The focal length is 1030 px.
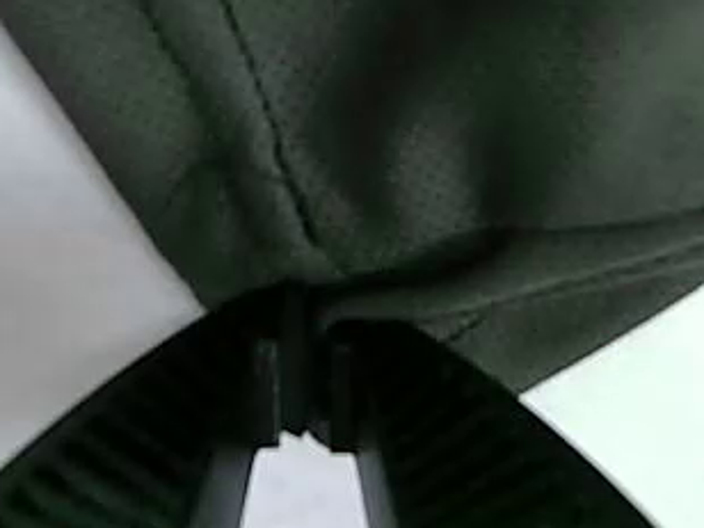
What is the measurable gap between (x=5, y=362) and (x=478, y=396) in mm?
55

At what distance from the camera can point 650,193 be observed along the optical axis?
4.27 inches

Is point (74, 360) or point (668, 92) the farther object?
point (74, 360)

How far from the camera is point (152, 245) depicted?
0.379 ft

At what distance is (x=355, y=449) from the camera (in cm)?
11.6

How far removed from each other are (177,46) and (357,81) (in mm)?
19

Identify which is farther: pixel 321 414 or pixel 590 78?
pixel 321 414

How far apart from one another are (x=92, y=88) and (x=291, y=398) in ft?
0.14

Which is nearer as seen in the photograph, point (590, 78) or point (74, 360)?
point (590, 78)

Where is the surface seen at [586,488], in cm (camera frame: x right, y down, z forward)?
(2.1, 2.0, 9.4)

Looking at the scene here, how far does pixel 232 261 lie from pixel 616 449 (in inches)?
2.15

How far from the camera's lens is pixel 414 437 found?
0.10 metres

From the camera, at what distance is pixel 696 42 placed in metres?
0.10

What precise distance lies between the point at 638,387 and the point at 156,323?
0.192 feet

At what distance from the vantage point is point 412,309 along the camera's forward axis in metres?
0.12

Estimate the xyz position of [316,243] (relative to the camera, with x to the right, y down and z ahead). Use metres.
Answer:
(-0.004, -0.002, 0.116)

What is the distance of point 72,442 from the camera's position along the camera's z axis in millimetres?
99

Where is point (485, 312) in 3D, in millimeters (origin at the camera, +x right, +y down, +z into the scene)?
(16, 6, 121)

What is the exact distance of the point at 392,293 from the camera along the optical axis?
117mm

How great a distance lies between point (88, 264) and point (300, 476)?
0.130 feet

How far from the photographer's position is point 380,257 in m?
0.12
